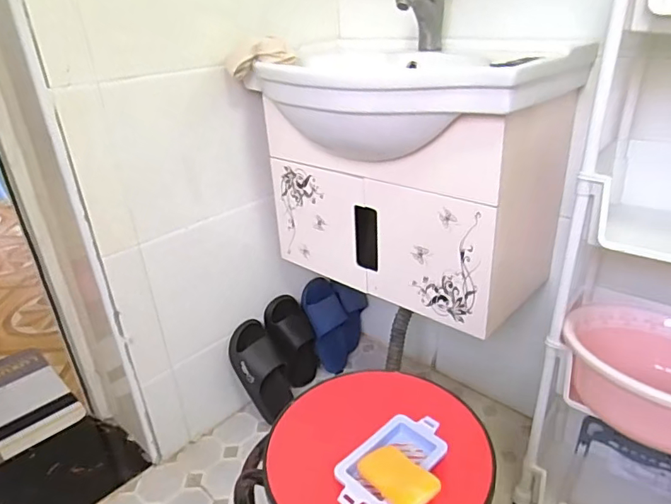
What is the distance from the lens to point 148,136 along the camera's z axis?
92.5 cm

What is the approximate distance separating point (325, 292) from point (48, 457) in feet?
2.46

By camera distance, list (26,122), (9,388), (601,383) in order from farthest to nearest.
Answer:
(9,388)
(26,122)
(601,383)

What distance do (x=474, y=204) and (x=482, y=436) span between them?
34.3cm

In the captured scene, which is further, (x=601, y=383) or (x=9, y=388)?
(x=9, y=388)

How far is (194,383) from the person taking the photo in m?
1.15

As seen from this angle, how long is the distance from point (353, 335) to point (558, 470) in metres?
0.62

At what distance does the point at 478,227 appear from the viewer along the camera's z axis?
78.4 cm

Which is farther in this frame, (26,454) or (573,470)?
(26,454)

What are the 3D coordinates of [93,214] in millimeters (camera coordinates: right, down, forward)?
(-428, -67, 906)

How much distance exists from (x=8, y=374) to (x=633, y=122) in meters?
1.63

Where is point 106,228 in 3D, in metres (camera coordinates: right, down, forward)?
(-0.417, -0.042, 0.929)

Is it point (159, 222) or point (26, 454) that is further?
point (26, 454)

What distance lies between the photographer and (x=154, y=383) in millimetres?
1077

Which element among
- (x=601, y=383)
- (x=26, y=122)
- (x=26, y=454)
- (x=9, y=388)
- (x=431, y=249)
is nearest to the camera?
(x=601, y=383)

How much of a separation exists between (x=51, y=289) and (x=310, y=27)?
2.613 feet

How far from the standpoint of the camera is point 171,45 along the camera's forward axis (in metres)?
1.02

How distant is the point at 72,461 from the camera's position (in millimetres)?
1203

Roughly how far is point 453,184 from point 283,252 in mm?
498

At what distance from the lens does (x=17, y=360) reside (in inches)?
58.53

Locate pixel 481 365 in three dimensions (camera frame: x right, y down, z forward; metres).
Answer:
(0.368, 0.285, 1.244)

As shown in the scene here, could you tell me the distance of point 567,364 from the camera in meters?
0.78

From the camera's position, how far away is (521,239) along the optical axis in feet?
2.84
